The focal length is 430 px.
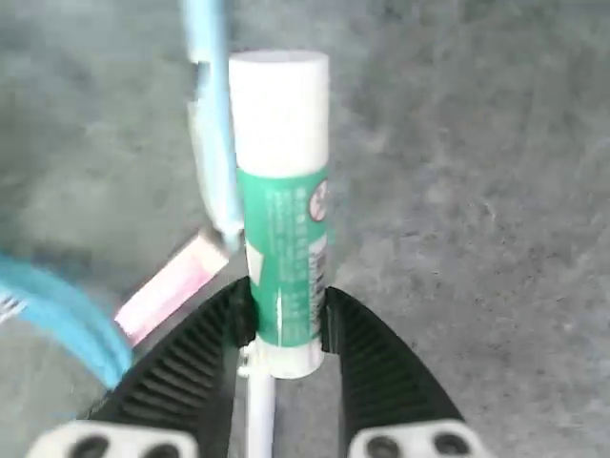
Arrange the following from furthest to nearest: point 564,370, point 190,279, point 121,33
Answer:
1. point 564,370
2. point 190,279
3. point 121,33

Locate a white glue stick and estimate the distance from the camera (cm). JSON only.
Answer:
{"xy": [280, 191], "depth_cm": 9.7}

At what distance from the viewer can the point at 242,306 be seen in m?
0.116

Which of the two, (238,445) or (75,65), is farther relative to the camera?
(238,445)

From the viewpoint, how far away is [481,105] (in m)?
0.160

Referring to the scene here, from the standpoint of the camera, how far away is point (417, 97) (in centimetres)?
16.0

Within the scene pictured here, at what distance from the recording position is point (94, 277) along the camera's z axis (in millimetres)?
188

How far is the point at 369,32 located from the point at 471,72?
4.0 cm

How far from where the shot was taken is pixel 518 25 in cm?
15.0

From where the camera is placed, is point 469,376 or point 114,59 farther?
point 469,376

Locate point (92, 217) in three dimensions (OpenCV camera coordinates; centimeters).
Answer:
(-9.1, -0.5, 17.9)

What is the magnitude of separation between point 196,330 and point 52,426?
17.0cm

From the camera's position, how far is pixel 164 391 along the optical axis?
0.085 m

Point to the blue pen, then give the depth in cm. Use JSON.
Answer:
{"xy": [214, 125], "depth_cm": 16.4}

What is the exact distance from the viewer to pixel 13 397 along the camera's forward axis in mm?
211

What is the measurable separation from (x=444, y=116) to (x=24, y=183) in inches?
6.63

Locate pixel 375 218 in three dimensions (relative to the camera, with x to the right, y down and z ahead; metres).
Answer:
(0.025, -0.004, 0.177)

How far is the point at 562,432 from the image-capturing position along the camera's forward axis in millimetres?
213
